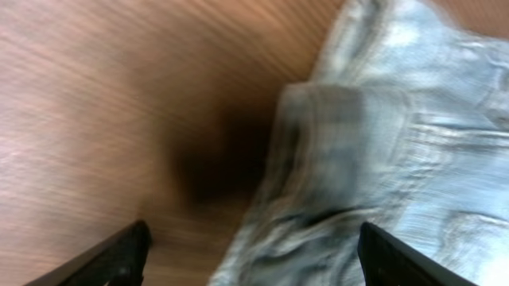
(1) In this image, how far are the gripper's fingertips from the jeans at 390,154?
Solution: approx 0.07 m
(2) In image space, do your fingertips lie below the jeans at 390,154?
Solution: yes
